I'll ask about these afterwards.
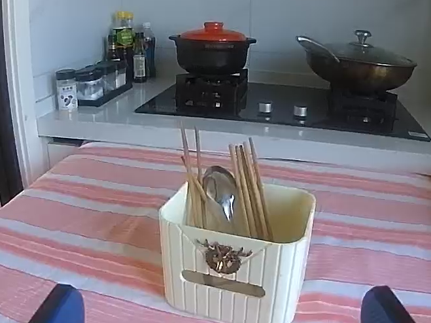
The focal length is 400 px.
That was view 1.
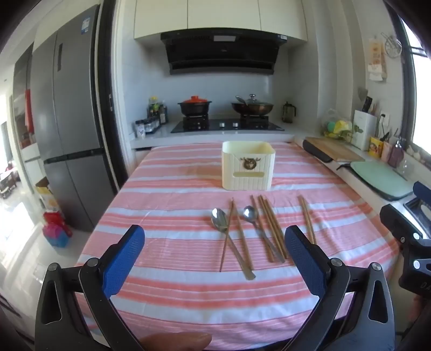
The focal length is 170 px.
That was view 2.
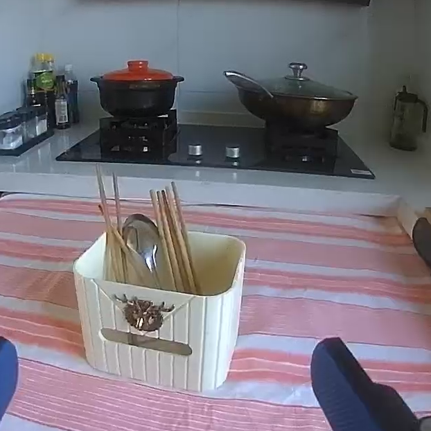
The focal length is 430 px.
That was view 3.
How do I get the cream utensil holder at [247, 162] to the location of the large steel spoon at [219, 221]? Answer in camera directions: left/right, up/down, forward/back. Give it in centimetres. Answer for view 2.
8.6 left / 14.8 down / 8.9 back
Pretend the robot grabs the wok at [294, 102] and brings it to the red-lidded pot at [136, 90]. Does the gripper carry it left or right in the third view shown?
left
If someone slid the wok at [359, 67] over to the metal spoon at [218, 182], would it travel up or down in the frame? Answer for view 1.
down
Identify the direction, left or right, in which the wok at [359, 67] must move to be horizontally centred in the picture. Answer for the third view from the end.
left
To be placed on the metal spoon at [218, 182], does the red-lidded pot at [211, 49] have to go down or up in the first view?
down
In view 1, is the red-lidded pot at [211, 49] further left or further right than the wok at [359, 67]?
left
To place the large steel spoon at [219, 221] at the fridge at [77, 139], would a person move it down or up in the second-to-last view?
up
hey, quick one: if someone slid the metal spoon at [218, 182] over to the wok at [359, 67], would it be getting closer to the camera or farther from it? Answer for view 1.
farther
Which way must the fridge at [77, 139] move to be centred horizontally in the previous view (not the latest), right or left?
right
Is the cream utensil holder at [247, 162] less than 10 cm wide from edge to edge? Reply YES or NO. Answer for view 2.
NO
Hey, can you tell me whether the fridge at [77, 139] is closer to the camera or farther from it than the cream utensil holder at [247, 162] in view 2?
farther
